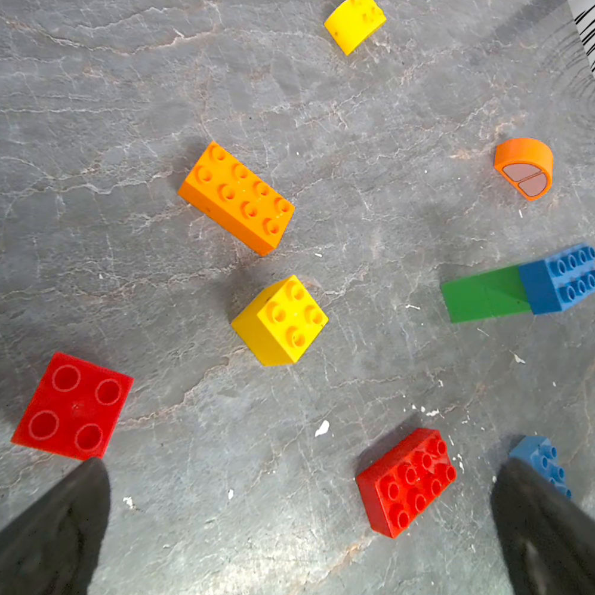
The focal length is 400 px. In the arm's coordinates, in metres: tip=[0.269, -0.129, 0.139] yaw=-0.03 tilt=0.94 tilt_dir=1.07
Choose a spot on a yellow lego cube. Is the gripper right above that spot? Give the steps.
Yellow lego cube: at (282, 321)
Spot straight below the gripper: (167, 431)
Error right in the picture ≈ 0.042 m
Error up in the picture ≈ 0.048 m
Picture right, in the arm's axes = (cos(yaw), sin(yaw)) = (cos(-0.03), sin(-0.03)) = (1.000, -0.030)
Picture up, in the arm's axes = (-sin(yaw), cos(yaw)) = (0.030, 1.000)
Move = error right × picture right + error up × picture up = 0.042 × (1.000, -0.030) + 0.048 × (0.030, 1.000) = (0.043, 0.047) m
Goal = tip + move = (0.269, -0.129) + (0.043, 0.047) = (0.312, -0.082) m
Distance to move = √(0.043² + 0.047²) = 0.064 m
Lined up (within 0.02 m)? 0.064 ≥ 0.02, so no
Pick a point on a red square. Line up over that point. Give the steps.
Red square: at (71, 415)
Spot straight below the gripper: (167, 431)
Error right in the picture ≈ -0.046 m
Error up in the picture ≈ 0.010 m
Picture right, in the arm's axes = (cos(yaw), sin(yaw)) = (cos(-0.03), sin(-0.03)) = (1.000, -0.030)
Picture up, in the arm's axes = (-sin(yaw), cos(yaw)) = (0.030, 1.000)
Move = error right × picture right + error up × picture up = -0.046 × (1.000, -0.030) + 0.010 × (0.030, 1.000) = (-0.046, 0.011) m
Goal = tip + move = (0.269, -0.129) + (-0.046, 0.011) = (0.223, -0.118) m
Distance to move = √((-0.046)² + 0.011²) = 0.047 m
Already lined up (within 0.02 m)? 0.047 ≥ 0.02, so no
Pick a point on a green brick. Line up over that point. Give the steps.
Green brick: at (481, 296)
Spot straight below the gripper: (167, 431)
Error right in the picture ≈ 0.217 m
Error up in the picture ≈ 0.081 m
Picture right, in the arm's axes = (cos(yaw), sin(yaw)) = (cos(-0.03), sin(-0.03)) = (1.000, -0.030)
Picture up, in the arm's axes = (-sin(yaw), cos(yaw)) = (0.030, 1.000)
Move = error right × picture right + error up × picture up = 0.217 × (1.000, -0.030) + 0.081 × (0.030, 1.000) = (0.219, 0.074) m
Goal = tip + move = (0.269, -0.129) + (0.219, 0.074) = (0.488, -0.055) m
Distance to move = √(0.219² + 0.074²) = 0.231 m
Already lined up (within 0.02 m)? 0.231 ≥ 0.02, so no
